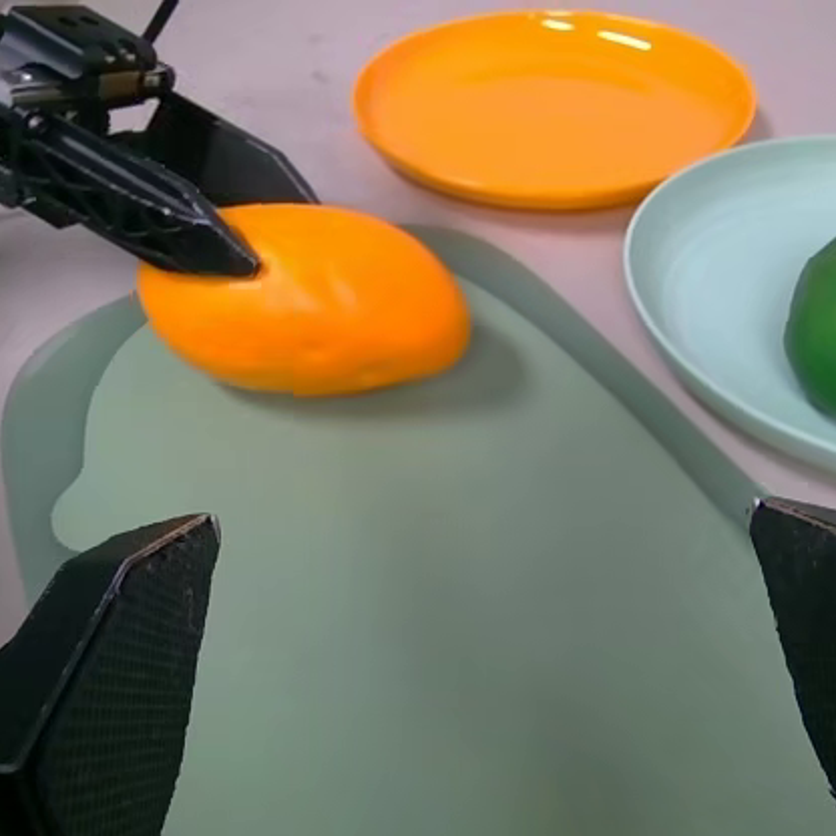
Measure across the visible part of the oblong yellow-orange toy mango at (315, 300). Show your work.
Real size ≈ 10.6 cm
Edge pixels: (141, 300), (463, 300)
Size in pixels = 463 − 141 = 322 px
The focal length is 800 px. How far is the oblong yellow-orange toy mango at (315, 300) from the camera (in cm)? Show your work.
Depth = focal length × real size / size in pixels = 800 × 10.6 / 322 = 26.3 cm
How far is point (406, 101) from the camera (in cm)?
41.7
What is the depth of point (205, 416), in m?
0.275
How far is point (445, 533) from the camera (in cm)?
24.2
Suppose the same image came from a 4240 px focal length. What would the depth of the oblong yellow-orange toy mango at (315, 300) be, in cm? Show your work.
Depth = focal length × real size / size in pixels = 4240 × 10.6 / 322 = 139.6 cm
